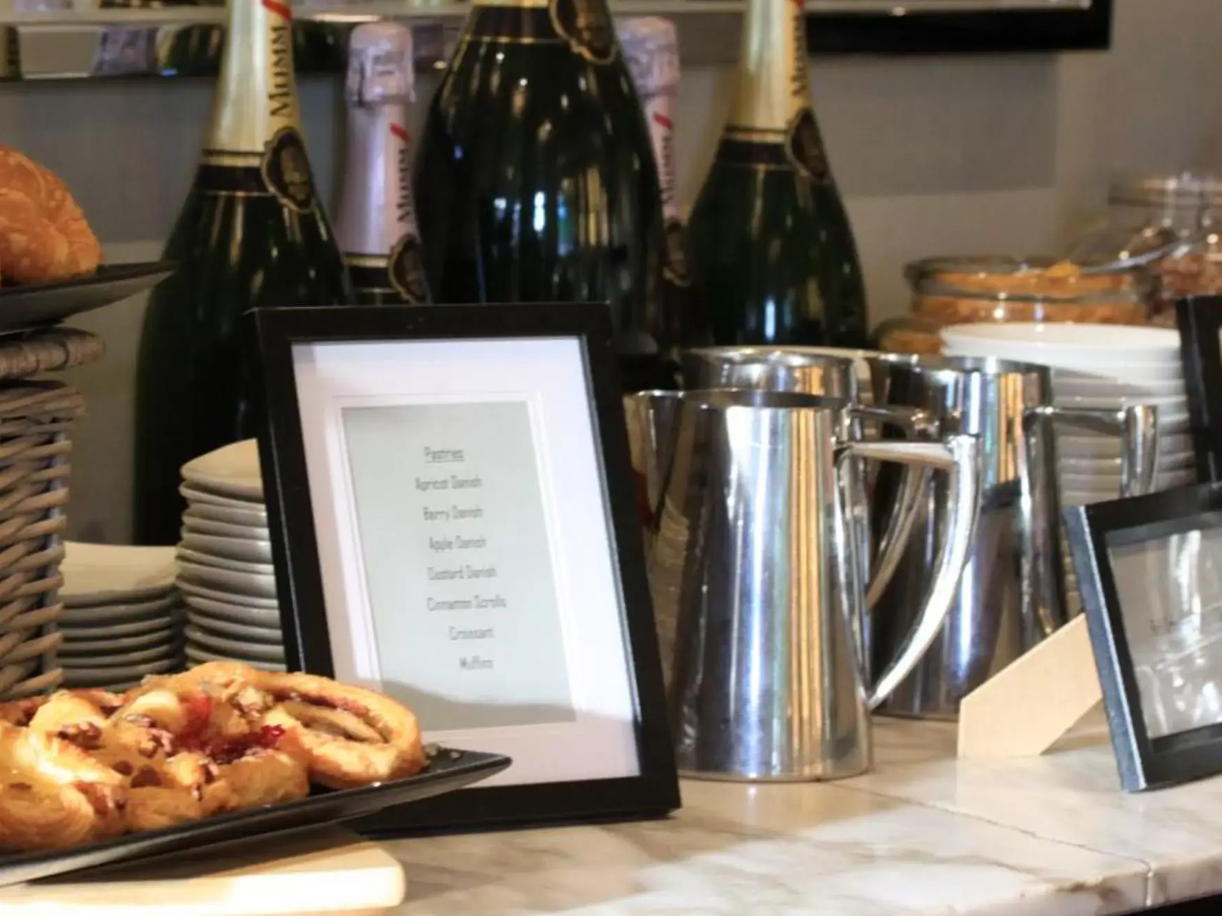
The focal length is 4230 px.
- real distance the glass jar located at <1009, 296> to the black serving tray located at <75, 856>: 0.93 m
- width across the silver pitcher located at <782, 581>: 0.17 m
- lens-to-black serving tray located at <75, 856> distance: 1.55 m
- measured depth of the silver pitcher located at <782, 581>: 1.87 m
